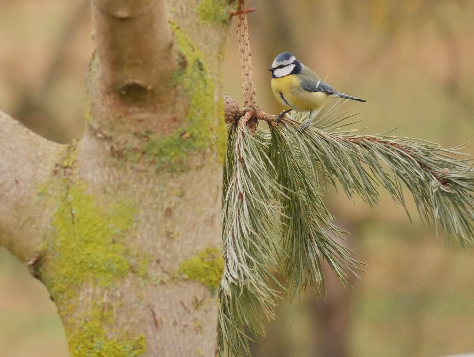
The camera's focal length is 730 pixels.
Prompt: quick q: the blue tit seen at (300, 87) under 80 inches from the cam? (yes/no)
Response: yes

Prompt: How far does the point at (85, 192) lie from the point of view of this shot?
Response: about 44.7 centimeters

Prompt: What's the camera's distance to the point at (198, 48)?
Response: about 45.0 centimeters

